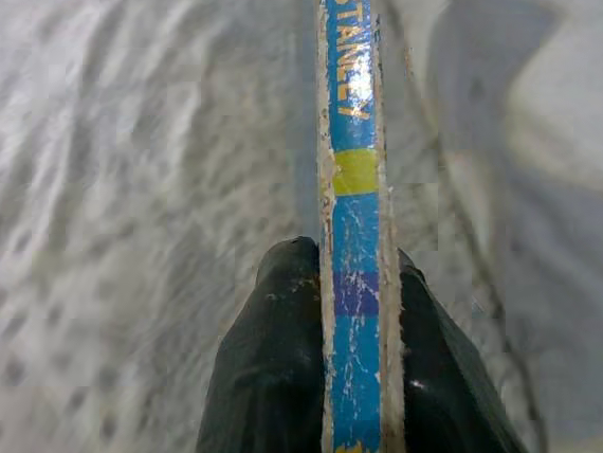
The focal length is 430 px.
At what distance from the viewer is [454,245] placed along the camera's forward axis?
13.26 inches

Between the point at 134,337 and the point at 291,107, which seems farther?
the point at 291,107

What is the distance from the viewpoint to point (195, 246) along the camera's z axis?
23.1cm

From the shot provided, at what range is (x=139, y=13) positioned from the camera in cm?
33.9

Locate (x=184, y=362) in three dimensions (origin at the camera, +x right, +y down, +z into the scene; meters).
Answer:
(-0.052, 0.061, 0.192)

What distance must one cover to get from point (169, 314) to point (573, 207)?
9.26 inches

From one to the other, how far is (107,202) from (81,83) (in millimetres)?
95

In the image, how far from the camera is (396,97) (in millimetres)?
447

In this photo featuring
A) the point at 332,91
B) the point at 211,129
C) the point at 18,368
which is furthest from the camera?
the point at 211,129

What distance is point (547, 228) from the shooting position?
261 mm

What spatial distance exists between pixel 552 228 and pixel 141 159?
249 mm

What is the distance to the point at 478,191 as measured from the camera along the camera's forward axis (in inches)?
12.99

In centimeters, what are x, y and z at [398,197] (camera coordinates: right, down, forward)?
(7.9, -2.3, 34.9)

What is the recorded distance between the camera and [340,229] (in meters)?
0.065

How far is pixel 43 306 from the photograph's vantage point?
0.183m

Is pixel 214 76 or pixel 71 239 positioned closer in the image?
pixel 71 239

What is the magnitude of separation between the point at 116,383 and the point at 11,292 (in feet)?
0.194

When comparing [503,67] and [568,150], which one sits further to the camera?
[503,67]

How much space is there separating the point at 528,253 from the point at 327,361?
250 millimetres

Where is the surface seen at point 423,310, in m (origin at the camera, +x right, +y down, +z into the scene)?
(0.019, 0.013, 0.068)

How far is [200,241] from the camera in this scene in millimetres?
234

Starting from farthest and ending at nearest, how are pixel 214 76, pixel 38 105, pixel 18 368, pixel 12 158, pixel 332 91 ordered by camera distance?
1. pixel 214 76
2. pixel 38 105
3. pixel 12 158
4. pixel 18 368
5. pixel 332 91

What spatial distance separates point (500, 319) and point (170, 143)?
241mm
